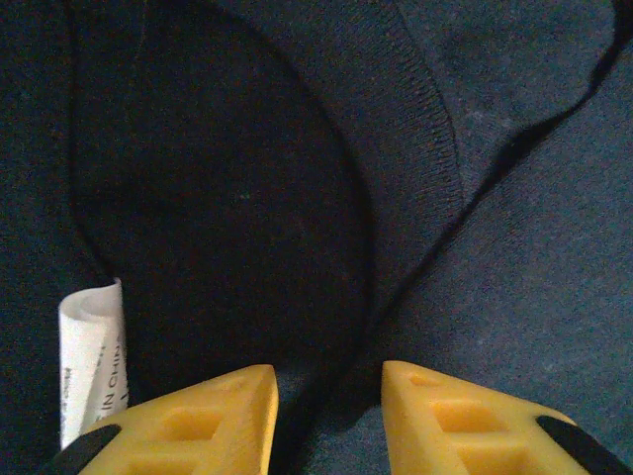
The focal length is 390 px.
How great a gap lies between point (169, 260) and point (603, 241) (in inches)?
4.20

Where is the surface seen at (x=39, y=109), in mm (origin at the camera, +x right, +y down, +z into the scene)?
(-51, -23, 69)

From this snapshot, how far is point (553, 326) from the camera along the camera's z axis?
0.330 ft

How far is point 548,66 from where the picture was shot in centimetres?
8.6

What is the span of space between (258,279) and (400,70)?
0.053 metres

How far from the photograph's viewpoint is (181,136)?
0.075 meters

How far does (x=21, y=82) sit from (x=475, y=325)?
10.7 centimetres

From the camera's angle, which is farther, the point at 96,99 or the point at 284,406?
the point at 284,406

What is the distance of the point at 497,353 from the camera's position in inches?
3.90

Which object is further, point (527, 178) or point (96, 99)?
point (527, 178)

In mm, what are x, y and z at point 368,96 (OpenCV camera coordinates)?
(10, -29, 79)

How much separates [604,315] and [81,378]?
128 mm

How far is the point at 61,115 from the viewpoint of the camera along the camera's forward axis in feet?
0.229

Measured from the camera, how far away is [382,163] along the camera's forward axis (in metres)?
0.083

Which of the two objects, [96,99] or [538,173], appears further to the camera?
[538,173]

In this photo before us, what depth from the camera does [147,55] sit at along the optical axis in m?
0.071

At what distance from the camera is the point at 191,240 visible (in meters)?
0.080

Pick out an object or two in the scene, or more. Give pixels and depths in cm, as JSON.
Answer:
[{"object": "white label", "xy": [89, 361], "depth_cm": 7.6}]
